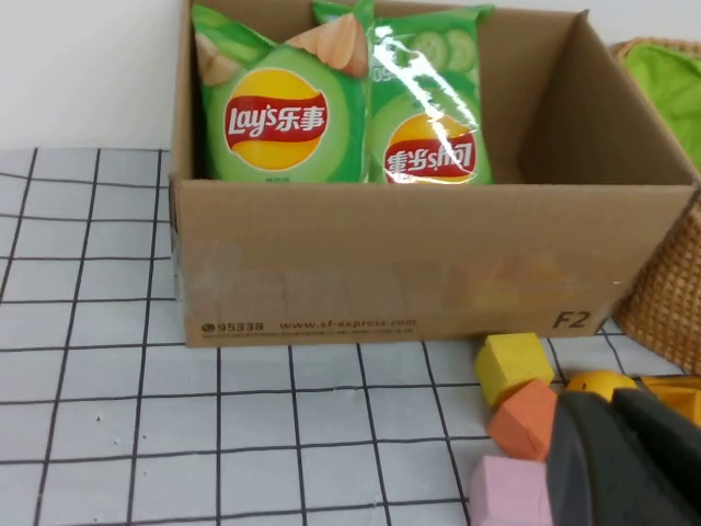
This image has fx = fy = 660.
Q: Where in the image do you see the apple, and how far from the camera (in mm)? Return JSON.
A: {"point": null, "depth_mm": null}
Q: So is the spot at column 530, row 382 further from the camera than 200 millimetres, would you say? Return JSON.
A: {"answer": true}
